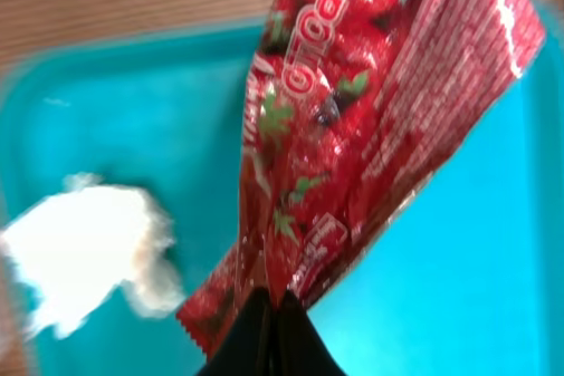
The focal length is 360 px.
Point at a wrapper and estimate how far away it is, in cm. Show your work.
Location: (392, 52)
Edge pixels: (251, 68), (405, 203)
Span in the image = √((405 - 251)² + (203 - 68)²) = 205 px
True span ≈ 6.4 cm
Depth = focal length · true span / span in the image = 360 · 6.4 / 205 = 11.2 cm
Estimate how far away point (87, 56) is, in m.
0.174
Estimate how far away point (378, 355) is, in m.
0.212
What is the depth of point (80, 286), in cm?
17.9
